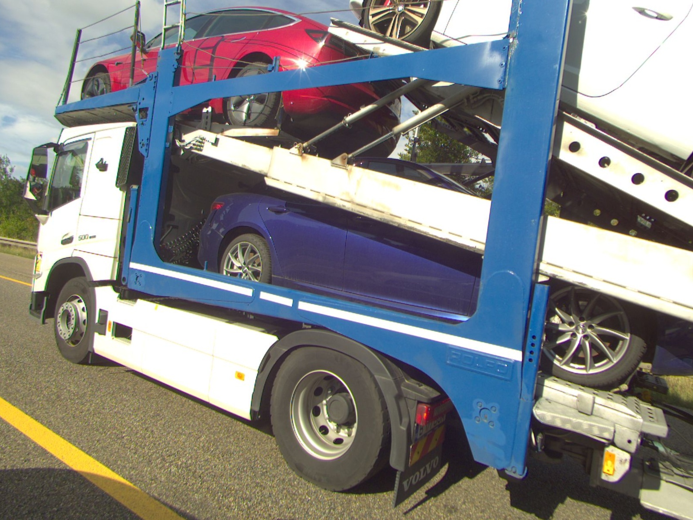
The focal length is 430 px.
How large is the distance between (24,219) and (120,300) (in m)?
67.6

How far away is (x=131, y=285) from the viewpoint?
193 inches

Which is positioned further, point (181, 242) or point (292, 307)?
point (181, 242)

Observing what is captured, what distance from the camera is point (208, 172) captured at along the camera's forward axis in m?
5.32

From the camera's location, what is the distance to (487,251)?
2492mm

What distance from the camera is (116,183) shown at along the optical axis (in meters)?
4.80

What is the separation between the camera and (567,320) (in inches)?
84.8

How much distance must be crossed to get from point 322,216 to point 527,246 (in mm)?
1680

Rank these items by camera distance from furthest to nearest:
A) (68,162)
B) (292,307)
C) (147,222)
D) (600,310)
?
(68,162), (147,222), (292,307), (600,310)

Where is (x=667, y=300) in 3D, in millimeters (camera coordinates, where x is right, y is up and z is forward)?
(1556, -186, 1988)

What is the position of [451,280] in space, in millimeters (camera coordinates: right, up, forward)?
(706, -133, 2817)

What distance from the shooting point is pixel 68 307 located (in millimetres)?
5246

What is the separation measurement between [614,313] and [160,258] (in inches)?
147

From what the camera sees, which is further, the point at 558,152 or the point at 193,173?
the point at 193,173

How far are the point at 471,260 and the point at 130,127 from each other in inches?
155

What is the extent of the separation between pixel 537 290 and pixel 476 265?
59 cm

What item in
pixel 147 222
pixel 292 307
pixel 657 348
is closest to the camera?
pixel 657 348

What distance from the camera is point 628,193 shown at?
10.7ft

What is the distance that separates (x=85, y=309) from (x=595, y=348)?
5.11 metres

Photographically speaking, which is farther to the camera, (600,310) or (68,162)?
(68,162)

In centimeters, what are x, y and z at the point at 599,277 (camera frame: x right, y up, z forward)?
(132, -9, 216)

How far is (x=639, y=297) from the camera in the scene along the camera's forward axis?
6.76 feet

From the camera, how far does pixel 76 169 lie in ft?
18.4
